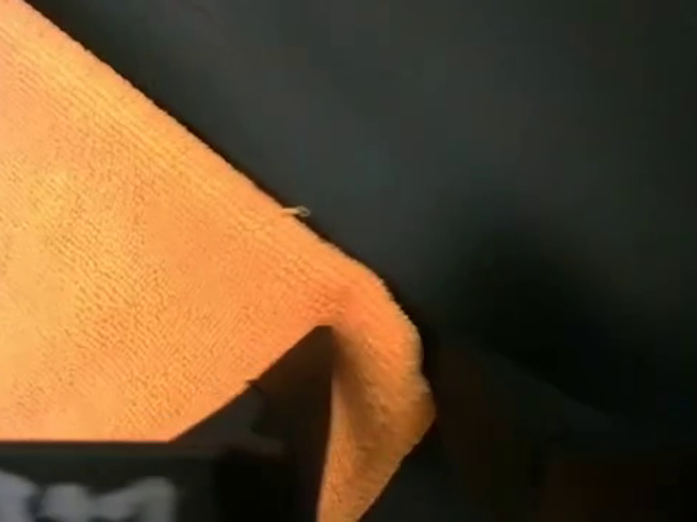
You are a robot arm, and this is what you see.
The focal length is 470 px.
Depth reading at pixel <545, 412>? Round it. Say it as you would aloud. six centimetres
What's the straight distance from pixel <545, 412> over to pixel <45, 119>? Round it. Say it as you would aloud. fourteen centimetres
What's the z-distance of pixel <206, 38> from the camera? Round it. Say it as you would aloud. twelve centimetres
